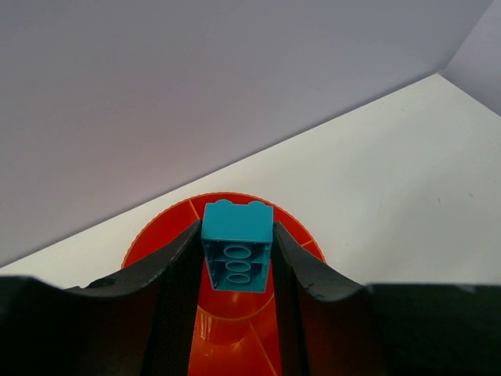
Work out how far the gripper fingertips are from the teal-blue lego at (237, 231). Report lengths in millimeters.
19 mm
